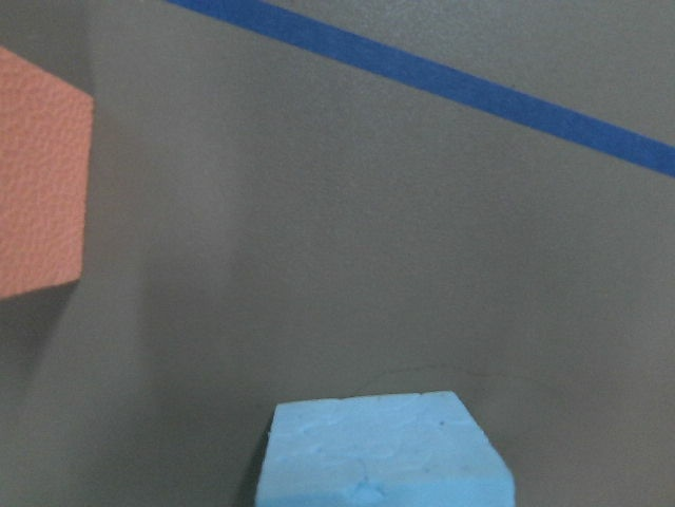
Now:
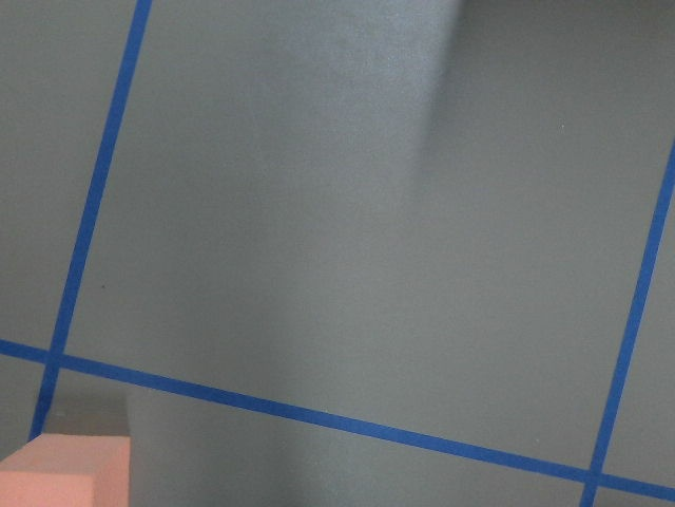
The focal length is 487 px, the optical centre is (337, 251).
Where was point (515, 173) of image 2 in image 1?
out of view
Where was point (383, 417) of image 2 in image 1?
[625, 115]
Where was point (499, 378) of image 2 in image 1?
out of view
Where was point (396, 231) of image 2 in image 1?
out of view
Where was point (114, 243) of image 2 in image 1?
out of view
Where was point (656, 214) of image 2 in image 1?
out of view
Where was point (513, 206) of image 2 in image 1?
out of view
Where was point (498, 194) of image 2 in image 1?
out of view
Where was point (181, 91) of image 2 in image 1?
out of view
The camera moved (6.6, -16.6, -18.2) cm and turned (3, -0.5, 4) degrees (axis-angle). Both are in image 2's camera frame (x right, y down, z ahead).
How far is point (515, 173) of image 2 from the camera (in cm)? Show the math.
Same point in image 1: out of view, so can't triangulate
Depth ≈ 35.4 cm
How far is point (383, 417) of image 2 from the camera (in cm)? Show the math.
Same point in image 1: (625, 115)
Lens distortion: small
With the camera's turn undone = (625, 115) rotated by (-3, 0.5, -4) degrees = (617, 122)
Parallax in y = 122 − 417 = -295 px
Pixels from centre = 122 − 251 = -129 px
Depth = (focal length × move down − pixels from centre × move ahead) ÷ parallax = (487 × (-16.6) − (-129) × (-18.2)) ÷ (-295) = (-8084.2 − 2347.8) ÷ (-295) = -10432 ÷ (-295) = 35.4 cm
